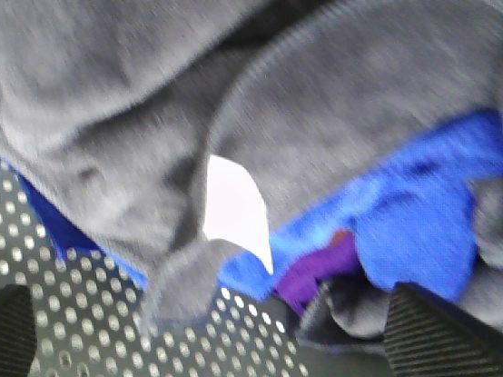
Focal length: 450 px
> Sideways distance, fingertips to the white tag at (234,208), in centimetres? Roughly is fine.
1 centimetre right
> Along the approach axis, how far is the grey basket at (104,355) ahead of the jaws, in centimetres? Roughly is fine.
10 centimetres
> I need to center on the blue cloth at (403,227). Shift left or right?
right
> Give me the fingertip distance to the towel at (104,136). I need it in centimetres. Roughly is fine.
9 centimetres
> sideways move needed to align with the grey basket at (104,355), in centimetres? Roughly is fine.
6 centimetres left
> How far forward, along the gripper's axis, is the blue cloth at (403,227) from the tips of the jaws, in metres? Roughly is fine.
0.08 metres
